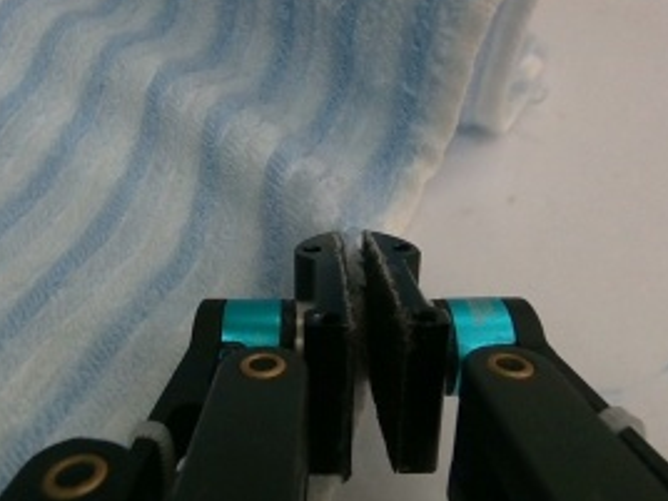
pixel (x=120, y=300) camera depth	9.7 cm
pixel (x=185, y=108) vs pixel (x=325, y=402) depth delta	5.8 cm
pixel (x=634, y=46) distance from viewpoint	18.3 cm
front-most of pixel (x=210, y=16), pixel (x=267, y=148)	Pixel (x=267, y=148)
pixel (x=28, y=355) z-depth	8.7 cm
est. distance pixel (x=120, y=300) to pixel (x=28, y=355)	1.8 cm
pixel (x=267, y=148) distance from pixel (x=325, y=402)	6.8 cm
